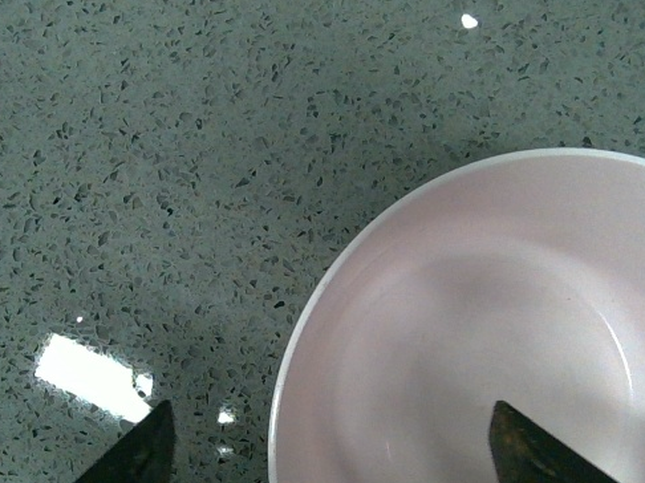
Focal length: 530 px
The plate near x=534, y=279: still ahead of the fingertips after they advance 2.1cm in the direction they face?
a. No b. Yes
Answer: b
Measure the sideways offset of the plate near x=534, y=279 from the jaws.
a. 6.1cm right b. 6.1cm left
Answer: a
